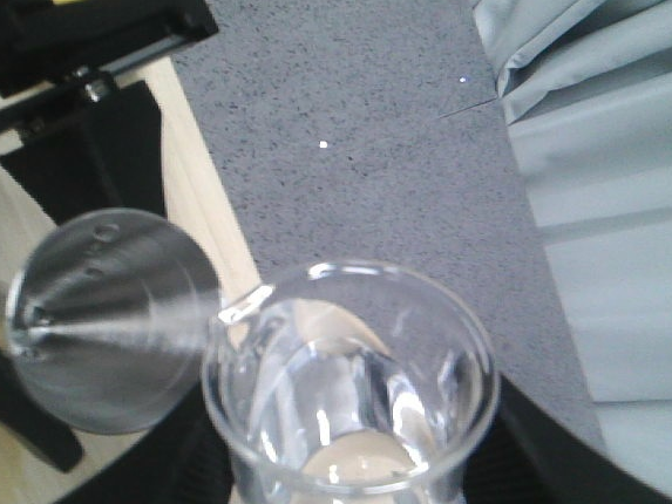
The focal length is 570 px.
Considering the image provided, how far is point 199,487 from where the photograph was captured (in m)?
0.086

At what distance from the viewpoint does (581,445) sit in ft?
0.265

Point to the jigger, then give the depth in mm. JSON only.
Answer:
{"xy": [104, 319], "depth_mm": 137}

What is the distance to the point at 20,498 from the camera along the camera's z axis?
225mm

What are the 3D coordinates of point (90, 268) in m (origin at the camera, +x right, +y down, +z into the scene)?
(-0.054, 0.004, 0.128)

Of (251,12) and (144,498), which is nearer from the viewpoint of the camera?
(144,498)

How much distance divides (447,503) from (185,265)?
0.250 ft

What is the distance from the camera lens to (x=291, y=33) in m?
0.375

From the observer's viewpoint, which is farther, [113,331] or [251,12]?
[251,12]

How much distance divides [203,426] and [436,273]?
0.366m

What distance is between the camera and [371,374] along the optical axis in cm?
11.4

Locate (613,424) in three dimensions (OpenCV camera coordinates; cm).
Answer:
(28.3, 17.6, 58.3)

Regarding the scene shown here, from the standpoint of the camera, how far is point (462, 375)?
0.352 feet

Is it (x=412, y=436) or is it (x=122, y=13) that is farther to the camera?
(x=122, y=13)

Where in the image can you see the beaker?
[353,389]

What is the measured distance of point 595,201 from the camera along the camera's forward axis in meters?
0.526

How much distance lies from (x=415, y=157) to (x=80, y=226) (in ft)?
1.153

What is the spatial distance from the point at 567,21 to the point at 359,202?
230mm

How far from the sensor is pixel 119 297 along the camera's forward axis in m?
0.137
